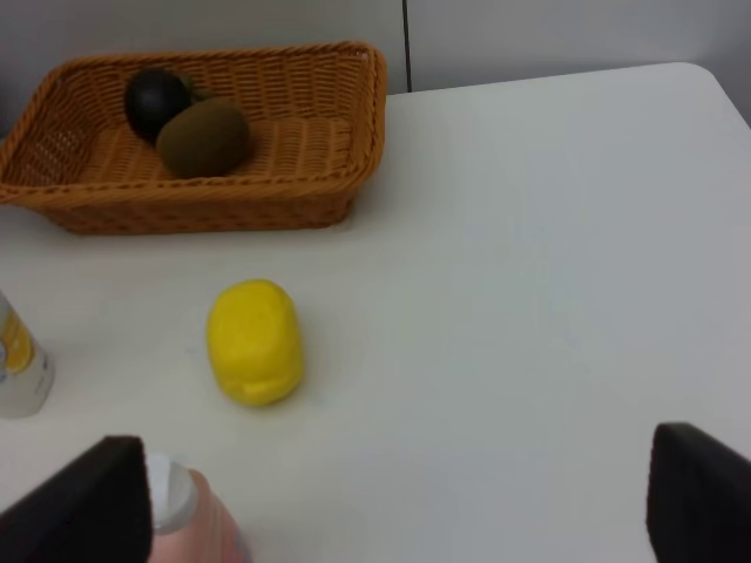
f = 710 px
1. Still short of the yellow lemon near [254, 343] after the jaws advance 0.1 meters straight ahead? Write 1 for yes and 0 for no.
1
2. Does aligning the hand with the yellow lemon near [254, 343] involve moving right? Write 1 for yes and 0 for no.
0
3. Give the along-axis distance from the fingertip plane to the bottle near [196, 530]. Round it.
0.14 meters.
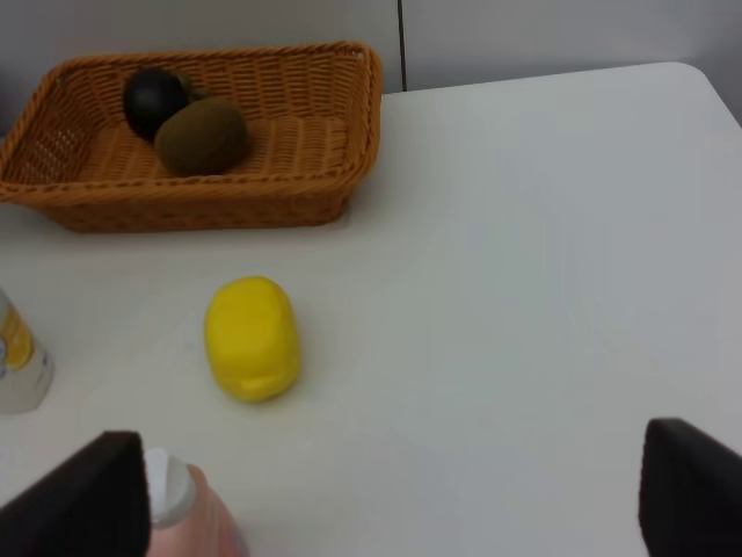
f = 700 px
4. Still short of the yellow lemon near [251, 337] after the jaws advance 0.2 meters straight ahead? Write 1 for yes and 0 for no.
1
5. Does aligning the hand with the yellow lemon near [251, 337] involve moving right? Write 1 for yes and 0 for no.
0
6. Give the along-axis distance from the fingertip plane to the bottle near [194, 525]. Round it.
0.14 meters.
